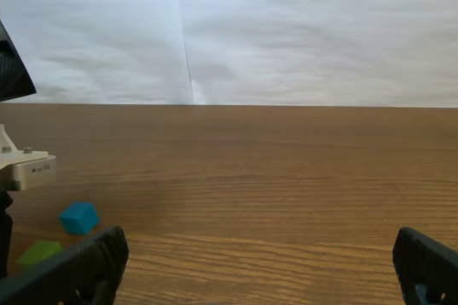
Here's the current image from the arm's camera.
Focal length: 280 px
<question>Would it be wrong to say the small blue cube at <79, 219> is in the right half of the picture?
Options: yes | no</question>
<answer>yes</answer>
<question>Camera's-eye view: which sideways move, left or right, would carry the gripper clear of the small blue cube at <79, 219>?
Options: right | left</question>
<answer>right</answer>
